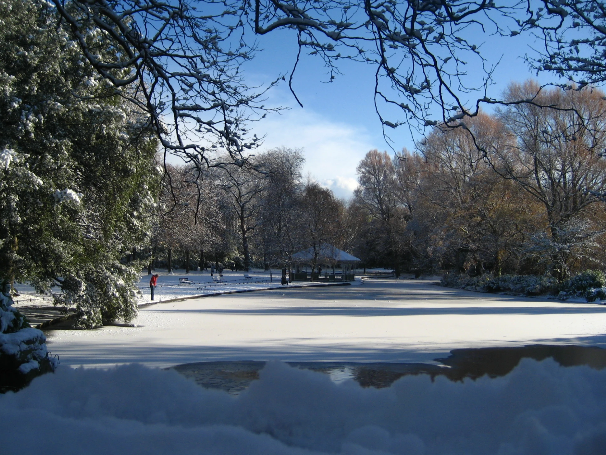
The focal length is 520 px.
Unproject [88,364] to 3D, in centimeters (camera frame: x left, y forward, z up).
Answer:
(354, 849, -226)

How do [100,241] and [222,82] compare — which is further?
[100,241]

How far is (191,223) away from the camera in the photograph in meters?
35.1

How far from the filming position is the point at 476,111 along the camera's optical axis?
4748 mm

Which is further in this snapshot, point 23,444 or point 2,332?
point 2,332

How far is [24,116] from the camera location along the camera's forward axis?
12065 mm

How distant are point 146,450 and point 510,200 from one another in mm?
37416

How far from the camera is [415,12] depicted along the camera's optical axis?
170 inches

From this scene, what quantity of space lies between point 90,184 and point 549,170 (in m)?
27.0

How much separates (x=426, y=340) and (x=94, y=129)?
9.90 metres

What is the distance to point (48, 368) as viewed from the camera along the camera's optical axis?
4895 mm

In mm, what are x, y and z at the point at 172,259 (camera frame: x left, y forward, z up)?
(15808, 62422, -3865)

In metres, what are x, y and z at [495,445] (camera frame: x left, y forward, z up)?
(-0.93, 2.51, -1.05)

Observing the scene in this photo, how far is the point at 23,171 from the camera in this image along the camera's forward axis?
39.0 feet

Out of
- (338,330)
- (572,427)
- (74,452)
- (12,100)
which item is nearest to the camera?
(74,452)

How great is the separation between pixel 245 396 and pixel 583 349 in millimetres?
10357

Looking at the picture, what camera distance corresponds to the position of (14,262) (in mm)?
12813

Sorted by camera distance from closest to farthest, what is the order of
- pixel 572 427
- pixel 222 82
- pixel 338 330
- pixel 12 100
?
pixel 572 427 < pixel 222 82 < pixel 12 100 < pixel 338 330

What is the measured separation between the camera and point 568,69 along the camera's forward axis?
25.1ft

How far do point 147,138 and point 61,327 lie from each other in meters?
5.96

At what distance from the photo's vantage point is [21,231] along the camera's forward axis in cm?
1291

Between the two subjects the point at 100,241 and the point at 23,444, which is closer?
the point at 23,444

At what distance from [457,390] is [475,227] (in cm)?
3740
